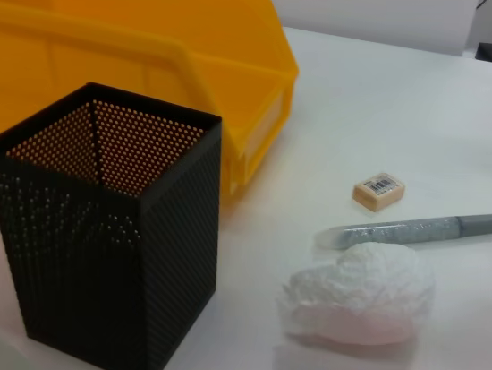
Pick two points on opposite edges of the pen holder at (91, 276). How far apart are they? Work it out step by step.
True size: about 13.2 cm
Opposite edges: (95, 365), (105, 87)
Size in pixels = sqrt((105 - 95)^2 + (365 - 87)^2) = 278 px
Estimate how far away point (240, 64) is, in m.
0.42
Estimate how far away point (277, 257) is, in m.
0.34
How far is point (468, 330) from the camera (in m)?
0.30
